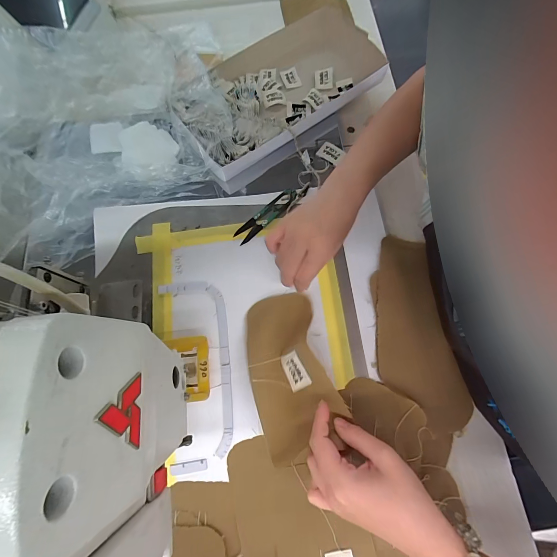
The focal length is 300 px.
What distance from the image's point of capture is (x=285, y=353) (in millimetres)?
335

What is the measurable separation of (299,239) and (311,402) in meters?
0.175

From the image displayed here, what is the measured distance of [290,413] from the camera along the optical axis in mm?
313

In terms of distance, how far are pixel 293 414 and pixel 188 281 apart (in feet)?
0.679

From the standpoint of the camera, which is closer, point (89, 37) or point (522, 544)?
point (522, 544)

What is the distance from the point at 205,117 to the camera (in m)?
0.418

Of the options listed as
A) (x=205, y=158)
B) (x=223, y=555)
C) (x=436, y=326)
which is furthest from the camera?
(x=205, y=158)

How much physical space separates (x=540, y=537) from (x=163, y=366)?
0.726 m

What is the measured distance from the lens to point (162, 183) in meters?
0.439

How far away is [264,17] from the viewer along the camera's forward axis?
2.048 ft

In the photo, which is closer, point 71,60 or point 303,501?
point 303,501

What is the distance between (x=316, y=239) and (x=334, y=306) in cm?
10.1

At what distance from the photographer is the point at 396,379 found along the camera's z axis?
0.340 meters

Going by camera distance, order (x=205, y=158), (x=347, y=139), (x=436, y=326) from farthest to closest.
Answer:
(x=347, y=139) > (x=205, y=158) > (x=436, y=326)

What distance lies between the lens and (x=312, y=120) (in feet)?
1.449

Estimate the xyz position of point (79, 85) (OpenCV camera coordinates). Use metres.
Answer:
(-0.283, -0.275, 0.428)

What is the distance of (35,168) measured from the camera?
1.268ft

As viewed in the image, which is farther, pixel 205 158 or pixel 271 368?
pixel 205 158

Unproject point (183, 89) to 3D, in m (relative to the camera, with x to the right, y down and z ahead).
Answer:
(-0.133, -0.266, 0.421)

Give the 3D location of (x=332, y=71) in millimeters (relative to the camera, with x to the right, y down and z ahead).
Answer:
(90, -341, 492)

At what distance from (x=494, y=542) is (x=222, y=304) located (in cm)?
38.5

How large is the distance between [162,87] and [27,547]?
537 mm

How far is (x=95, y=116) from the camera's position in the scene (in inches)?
17.82
